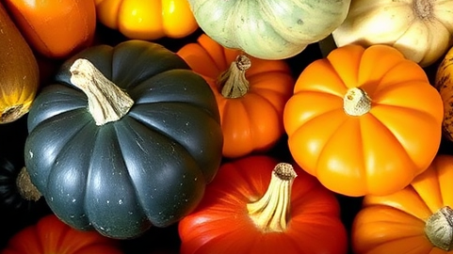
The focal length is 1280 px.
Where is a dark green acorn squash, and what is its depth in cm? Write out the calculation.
Location: (123, 139)
Edges: (49, 207), (195, 72)
Apparent size = √((195 − 49)² + (207 − 72)²) = 199 px
Physical size ≈ 12.3 cm
Depth = focal length × physical size / apparent size = 1280 × 12.3 / 199 = 79.1 cm
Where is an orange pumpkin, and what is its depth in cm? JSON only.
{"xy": [443, 221], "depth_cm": 81.3}
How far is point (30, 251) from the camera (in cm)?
86.3
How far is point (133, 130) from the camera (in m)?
0.781
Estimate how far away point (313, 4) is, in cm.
77.6
